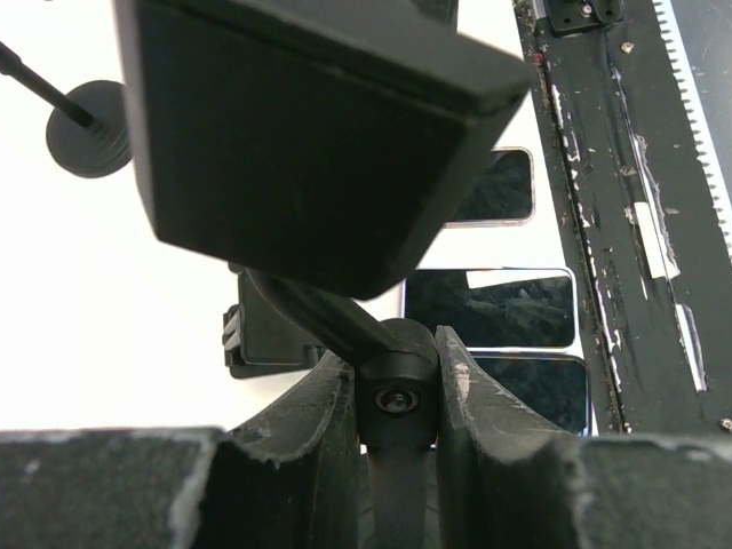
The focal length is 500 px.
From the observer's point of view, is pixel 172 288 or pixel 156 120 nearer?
pixel 156 120

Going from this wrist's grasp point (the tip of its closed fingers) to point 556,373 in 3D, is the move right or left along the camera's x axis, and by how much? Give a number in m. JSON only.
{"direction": "right", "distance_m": 0.148}

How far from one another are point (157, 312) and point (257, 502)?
0.494 metres

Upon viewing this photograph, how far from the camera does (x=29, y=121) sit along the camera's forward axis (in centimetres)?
59.3

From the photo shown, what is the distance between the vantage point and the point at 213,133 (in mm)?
66

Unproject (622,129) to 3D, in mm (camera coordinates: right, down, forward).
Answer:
(239, -135, 441)

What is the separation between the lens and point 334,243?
0.250 feet

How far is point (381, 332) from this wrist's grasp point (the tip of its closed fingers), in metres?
0.042

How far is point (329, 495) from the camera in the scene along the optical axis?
0.258 feet

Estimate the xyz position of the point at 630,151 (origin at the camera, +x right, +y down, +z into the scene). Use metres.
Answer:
(0.243, -0.113, 0.434)

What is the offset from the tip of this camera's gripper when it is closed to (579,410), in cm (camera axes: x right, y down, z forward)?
(16.3, 9.1, 23.9)

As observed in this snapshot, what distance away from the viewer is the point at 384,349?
0.107m

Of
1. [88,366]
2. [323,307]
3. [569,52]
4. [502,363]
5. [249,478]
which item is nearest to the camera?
[249,478]

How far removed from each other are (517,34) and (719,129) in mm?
212

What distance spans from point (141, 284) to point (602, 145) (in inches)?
18.37

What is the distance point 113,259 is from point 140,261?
3.0 cm

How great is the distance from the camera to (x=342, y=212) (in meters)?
0.072

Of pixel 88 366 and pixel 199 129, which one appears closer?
pixel 199 129

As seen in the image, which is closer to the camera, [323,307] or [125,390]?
[323,307]

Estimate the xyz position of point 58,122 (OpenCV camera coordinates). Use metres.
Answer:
(-0.332, -0.164, 0.562)

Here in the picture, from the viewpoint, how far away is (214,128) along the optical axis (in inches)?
2.56

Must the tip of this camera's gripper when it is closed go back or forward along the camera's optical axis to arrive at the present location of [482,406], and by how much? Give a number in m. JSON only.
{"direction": "back", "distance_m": 0.063}

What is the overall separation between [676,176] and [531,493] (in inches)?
18.58

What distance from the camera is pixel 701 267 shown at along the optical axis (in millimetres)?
396

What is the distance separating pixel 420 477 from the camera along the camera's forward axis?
120 millimetres

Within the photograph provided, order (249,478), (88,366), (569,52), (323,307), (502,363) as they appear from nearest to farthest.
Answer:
(249,478) < (323,307) < (502,363) < (569,52) < (88,366)

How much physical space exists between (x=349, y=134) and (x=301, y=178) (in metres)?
0.010
